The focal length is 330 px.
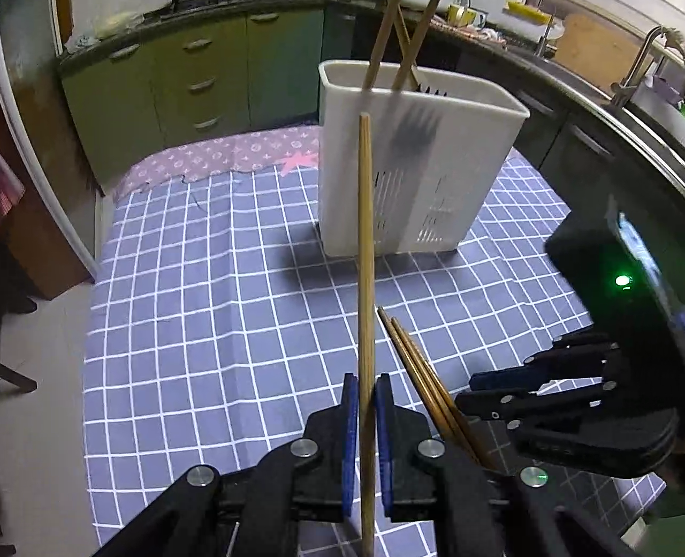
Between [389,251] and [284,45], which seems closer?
[389,251]

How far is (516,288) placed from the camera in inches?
11.33

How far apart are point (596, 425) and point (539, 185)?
16.43 inches

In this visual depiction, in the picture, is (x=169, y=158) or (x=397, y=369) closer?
(x=397, y=369)

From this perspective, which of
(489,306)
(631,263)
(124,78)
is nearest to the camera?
(631,263)

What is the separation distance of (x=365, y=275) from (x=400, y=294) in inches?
5.94

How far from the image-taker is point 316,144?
407 millimetres

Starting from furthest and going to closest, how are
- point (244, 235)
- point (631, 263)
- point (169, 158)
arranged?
point (169, 158) > point (244, 235) > point (631, 263)

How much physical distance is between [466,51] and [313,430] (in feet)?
3.560

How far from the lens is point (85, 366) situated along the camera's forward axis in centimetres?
21.2

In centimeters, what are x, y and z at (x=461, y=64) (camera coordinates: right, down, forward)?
(35.5, -68.0, 82.6)

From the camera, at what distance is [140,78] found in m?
1.058

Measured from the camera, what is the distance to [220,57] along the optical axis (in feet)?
3.955

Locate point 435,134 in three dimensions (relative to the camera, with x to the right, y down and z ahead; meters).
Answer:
(0.059, -0.095, 0.196)

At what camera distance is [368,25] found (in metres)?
1.064

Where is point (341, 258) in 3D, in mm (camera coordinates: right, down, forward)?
(-1, -18, 295)

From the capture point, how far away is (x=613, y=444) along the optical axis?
0.269ft

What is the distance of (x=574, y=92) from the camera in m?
0.601

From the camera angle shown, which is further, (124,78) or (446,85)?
(124,78)

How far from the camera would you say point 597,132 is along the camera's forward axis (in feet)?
1.830

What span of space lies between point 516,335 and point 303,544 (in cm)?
24.0

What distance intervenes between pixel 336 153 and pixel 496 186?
0.285 metres

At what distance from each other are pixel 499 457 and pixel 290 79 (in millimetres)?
1815
